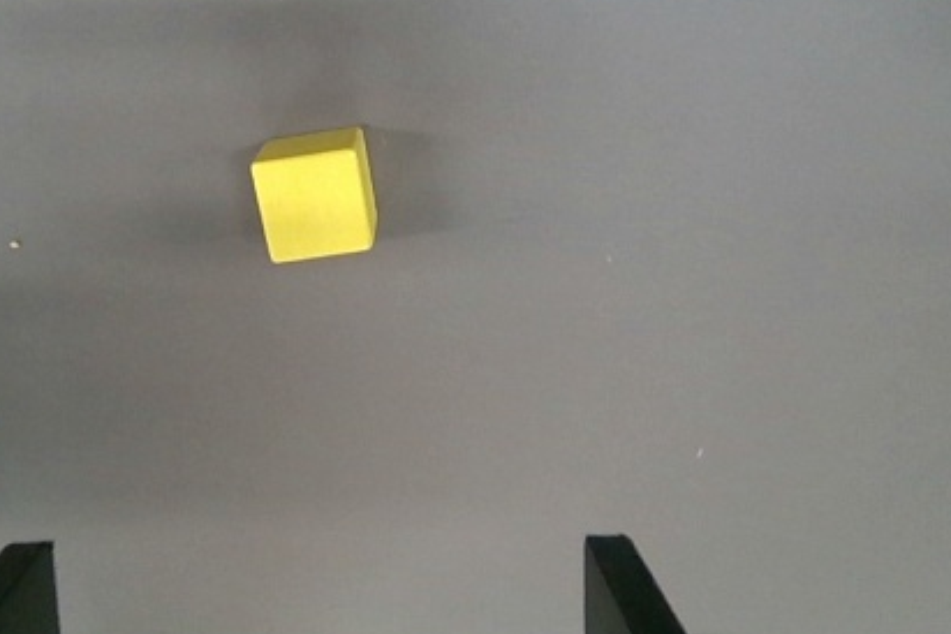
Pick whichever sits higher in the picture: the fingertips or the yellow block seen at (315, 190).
The yellow block seen at (315, 190) is higher in the picture.
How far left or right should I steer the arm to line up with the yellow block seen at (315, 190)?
About 17 millimetres left.
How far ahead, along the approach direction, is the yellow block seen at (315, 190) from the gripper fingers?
258 millimetres.
